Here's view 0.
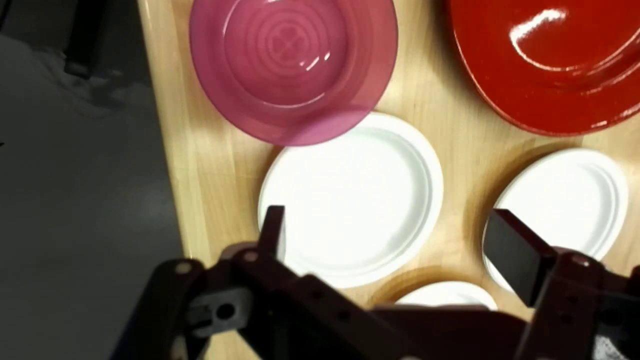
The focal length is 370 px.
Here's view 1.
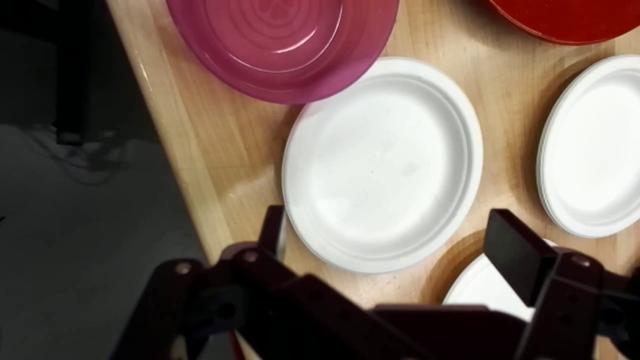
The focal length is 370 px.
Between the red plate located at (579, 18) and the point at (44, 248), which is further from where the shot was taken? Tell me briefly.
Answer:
The point at (44, 248) is the farther one.
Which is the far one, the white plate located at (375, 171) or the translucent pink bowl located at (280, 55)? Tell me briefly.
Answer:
I think the white plate.
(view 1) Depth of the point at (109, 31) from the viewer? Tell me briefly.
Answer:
The point at (109, 31) sits about 103.2 cm away.
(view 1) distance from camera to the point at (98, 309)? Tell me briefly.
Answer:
About 120.3 cm.
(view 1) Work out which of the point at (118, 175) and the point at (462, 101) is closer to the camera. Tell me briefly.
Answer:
I'd say the point at (462, 101).
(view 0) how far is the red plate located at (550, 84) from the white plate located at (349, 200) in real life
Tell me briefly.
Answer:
18.7 cm or so.
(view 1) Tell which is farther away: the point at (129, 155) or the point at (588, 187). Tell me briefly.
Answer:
The point at (129, 155), it's more distant.
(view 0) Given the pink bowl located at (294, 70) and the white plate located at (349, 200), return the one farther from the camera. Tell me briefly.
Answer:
The white plate is more distant.
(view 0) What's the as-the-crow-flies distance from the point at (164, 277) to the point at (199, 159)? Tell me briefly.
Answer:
approx 16.7 cm
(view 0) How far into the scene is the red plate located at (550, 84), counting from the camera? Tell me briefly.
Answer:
The camera is 29.6 cm from the red plate located at (550, 84).
